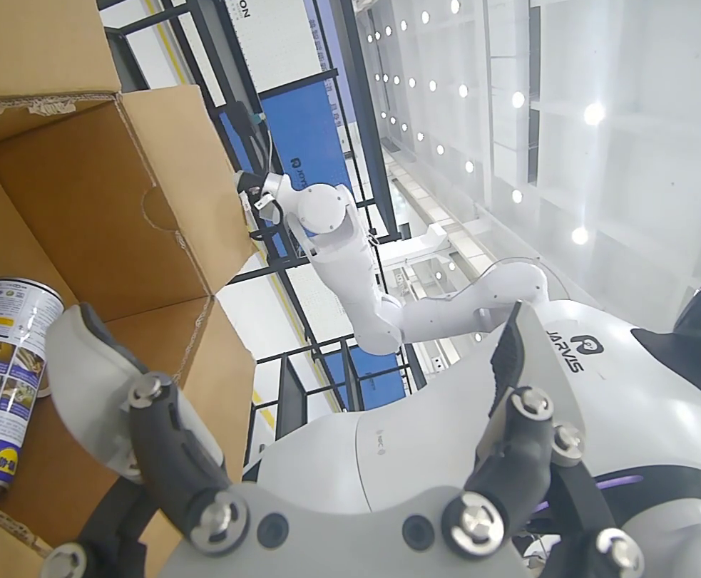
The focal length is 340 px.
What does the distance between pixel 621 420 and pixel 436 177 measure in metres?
6.328

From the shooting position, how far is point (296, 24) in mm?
2463

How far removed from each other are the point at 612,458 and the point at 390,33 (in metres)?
6.821

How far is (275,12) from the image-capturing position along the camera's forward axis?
2409mm

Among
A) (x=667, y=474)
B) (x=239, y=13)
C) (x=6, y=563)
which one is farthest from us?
(x=239, y=13)

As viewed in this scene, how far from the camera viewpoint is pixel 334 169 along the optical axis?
10.095ft

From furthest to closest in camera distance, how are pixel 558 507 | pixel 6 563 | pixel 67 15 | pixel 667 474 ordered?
pixel 667 474
pixel 67 15
pixel 6 563
pixel 558 507

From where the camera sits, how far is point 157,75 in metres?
2.188

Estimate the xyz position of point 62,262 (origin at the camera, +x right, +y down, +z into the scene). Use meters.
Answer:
(-0.324, -0.030, 0.369)

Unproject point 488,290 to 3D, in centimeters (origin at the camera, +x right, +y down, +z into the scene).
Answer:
(25.3, 0.3, 62.8)

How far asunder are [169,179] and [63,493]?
11.53 inches

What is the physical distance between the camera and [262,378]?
2454 mm

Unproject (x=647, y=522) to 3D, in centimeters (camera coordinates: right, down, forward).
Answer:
(30.0, 23.5, 31.9)

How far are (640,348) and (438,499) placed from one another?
0.475m

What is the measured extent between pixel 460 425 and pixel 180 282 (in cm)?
40.0

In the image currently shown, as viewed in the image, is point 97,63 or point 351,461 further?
point 351,461

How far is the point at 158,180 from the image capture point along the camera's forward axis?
34.8 centimetres

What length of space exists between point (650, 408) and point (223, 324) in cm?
49.2

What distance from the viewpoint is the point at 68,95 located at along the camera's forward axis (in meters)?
0.235

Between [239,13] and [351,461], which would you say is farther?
[239,13]

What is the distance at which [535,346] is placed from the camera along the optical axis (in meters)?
0.102

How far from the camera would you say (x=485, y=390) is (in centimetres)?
45.6

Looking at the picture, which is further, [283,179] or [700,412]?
[283,179]
